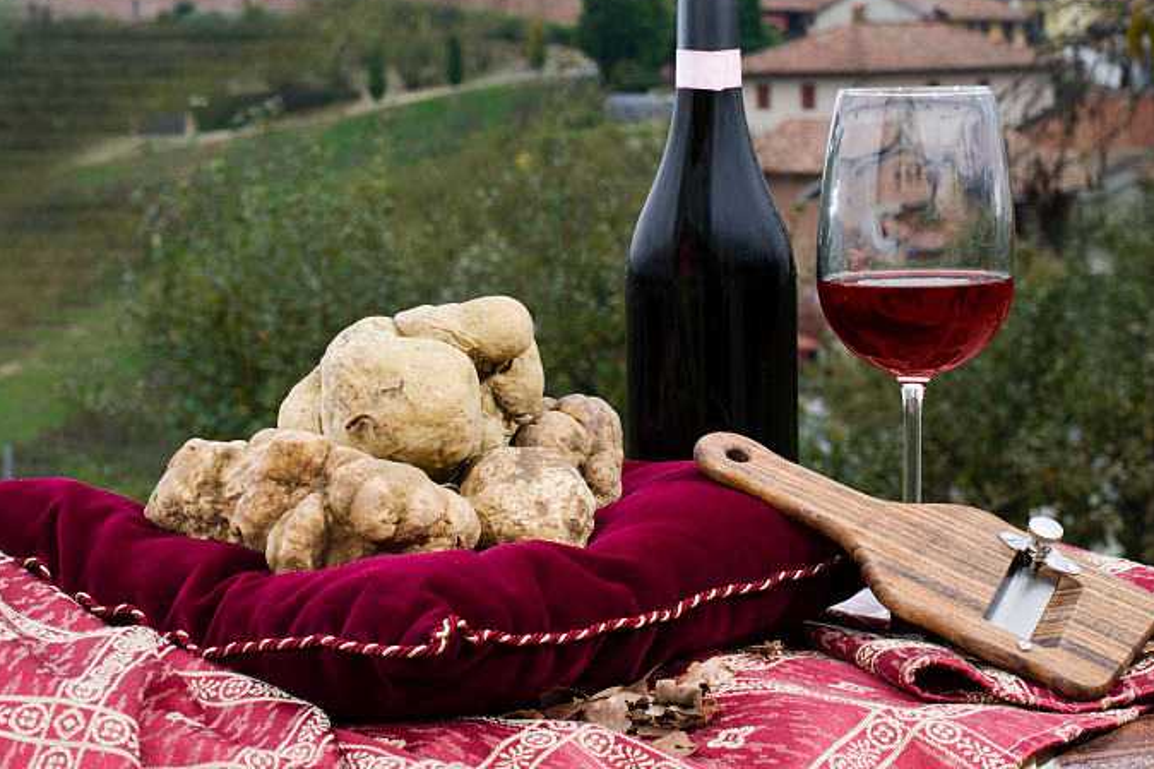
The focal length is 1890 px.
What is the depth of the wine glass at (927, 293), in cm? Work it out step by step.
Edge pixels: (914, 86), (914, 503)
Real size: about 29.3 cm
Size in the image = 503 - 86 = 417 px
Depth = focal length * real size / size in the image = 1890 * 29.3 / 417 = 132.8 cm
